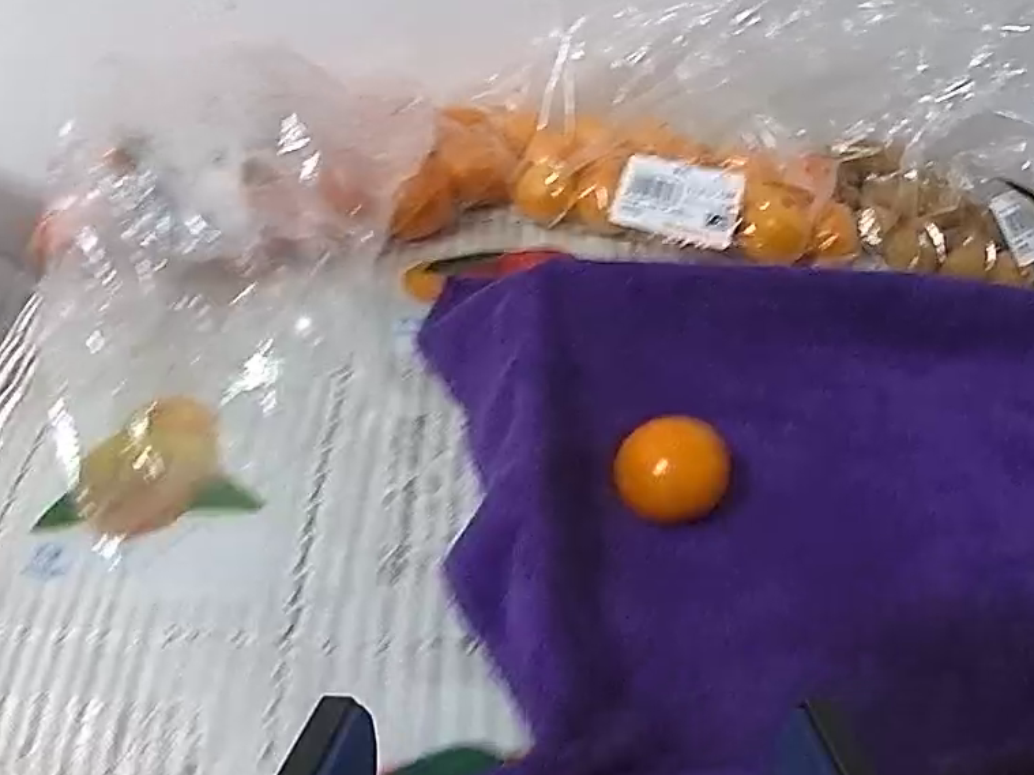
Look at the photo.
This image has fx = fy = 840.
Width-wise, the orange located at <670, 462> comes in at 3.6 centimeters.
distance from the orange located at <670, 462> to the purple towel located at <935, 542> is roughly 9.8 centimeters
